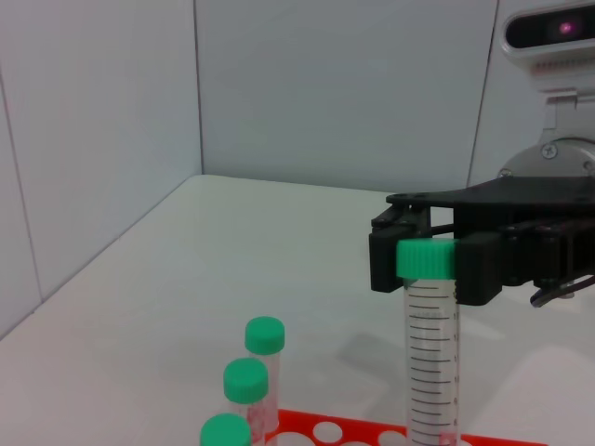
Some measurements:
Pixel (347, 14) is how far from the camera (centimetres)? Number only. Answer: 71
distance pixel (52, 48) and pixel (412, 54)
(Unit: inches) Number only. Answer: 17
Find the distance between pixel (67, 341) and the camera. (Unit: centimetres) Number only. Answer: 46
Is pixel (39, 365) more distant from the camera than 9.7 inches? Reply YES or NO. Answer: YES
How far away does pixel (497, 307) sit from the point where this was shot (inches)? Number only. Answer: 21
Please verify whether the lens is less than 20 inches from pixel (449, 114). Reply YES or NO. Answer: NO
